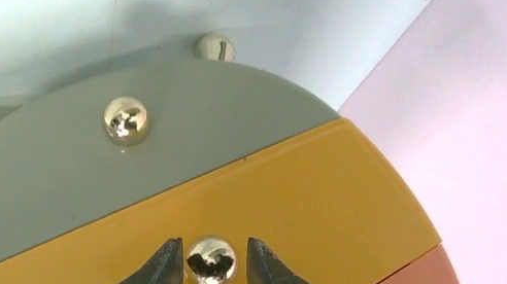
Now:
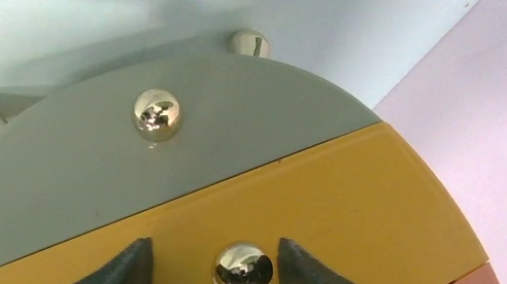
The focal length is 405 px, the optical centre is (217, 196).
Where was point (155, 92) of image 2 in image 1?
[123, 99]
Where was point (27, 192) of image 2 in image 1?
[2, 201]
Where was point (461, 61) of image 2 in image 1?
[424, 51]
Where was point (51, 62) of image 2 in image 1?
[21, 74]
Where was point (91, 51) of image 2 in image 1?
[60, 62]
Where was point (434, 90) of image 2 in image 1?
[401, 80]
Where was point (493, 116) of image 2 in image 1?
[456, 104]
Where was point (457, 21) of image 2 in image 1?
[418, 13]
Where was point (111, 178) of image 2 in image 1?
[81, 183]
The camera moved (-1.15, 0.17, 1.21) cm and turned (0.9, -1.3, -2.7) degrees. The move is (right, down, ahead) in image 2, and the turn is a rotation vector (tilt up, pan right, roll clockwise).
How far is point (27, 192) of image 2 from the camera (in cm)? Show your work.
In image 1: (2, 201)
Lens distortion: small
With the camera's turn undone = (2, 201) rotated by (-0.9, 1.3, 2.7) degrees = (13, 197)
Shift in x = 13 − 27 = -14 px
Pixels from centre = 13 − 217 = -204 px
Depth = (focal length × move right − pixels from centre × move ahead) / shift = (405 × (-1.15) − (-204) × 1.21) / (-14) = (-465.75 − (-246.84)) / (-14) = -218.91 / (-14) = 15.6 cm
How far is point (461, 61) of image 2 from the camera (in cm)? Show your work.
In image 1: (424, 51)
Lens distortion: small
With the camera's turn undone = (424, 51) rotated by (-0.9, 1.3, 2.7) degrees = (441, 67)
Shift in x = 441 − 461 = -20 px
Pixels from centre = 441 − 217 = 224 px
Depth = (focal length × move right − pixels from centre × move ahead) / shift = (405 × (-1.15) − 224 × 1.21) / (-20) = (-465.75 − 271.04) / (-20) = -736.79 / (-20) = 36.8 cm
